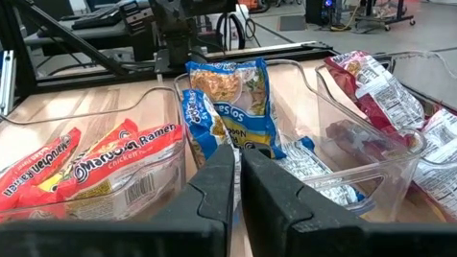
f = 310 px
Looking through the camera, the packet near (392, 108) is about 28.3cm away.
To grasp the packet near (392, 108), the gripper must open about 4.3cm.
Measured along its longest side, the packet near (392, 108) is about 10.2cm.
